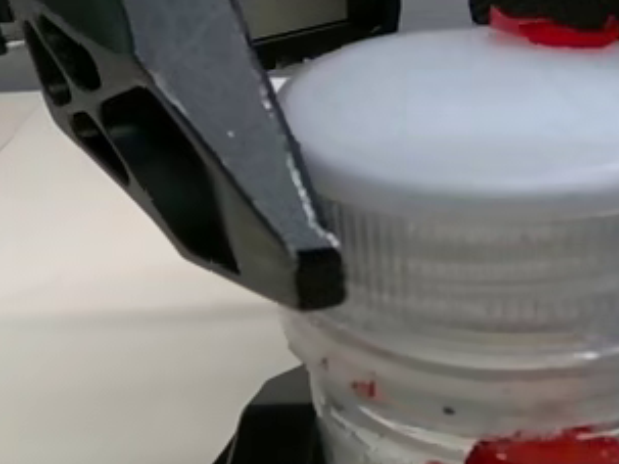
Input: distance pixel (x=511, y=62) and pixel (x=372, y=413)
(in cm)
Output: Just about 2.9 cm.
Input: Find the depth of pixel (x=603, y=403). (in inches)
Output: Roughly 2.1 in.
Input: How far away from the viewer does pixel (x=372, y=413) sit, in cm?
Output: About 6.0 cm from the camera.
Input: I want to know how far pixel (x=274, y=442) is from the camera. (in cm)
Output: 6.7 cm.
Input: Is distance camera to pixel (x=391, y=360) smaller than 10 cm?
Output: yes
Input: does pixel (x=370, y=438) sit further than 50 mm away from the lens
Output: yes
